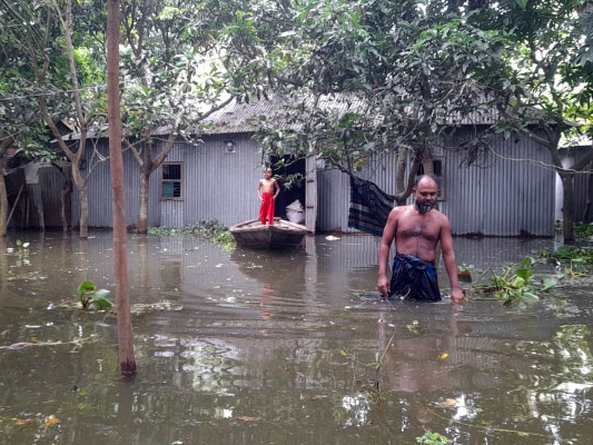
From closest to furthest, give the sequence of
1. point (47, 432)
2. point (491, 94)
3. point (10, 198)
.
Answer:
point (47, 432) → point (491, 94) → point (10, 198)

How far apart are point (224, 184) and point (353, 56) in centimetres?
1034

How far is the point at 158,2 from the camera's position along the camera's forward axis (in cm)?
1596

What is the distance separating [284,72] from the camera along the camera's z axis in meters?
10.9

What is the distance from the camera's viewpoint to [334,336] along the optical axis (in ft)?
18.5

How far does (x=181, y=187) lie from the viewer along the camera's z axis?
19737 millimetres

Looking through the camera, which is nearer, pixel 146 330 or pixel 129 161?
pixel 146 330

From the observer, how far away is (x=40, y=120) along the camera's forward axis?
53.3 feet

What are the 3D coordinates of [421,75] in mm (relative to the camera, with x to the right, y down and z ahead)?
(1701, -2015, 8842)

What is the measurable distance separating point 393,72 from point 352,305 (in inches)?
152

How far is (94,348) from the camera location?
5.16 m

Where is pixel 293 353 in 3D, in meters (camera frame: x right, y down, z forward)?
(-0.03, 1.03, 5.06)

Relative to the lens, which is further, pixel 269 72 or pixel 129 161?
pixel 129 161

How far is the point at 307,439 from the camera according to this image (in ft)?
11.1

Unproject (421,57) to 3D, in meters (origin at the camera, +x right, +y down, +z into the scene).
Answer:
(1.67, -2.21, 8.66)

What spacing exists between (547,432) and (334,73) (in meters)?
7.26

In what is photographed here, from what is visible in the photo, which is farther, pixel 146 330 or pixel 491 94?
pixel 491 94

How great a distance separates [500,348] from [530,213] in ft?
40.5

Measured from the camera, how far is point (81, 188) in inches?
645

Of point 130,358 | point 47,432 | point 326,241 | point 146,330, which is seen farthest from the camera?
point 326,241

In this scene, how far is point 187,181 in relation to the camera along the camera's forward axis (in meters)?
19.6

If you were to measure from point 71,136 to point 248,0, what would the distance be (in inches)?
345

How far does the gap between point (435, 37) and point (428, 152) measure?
584cm
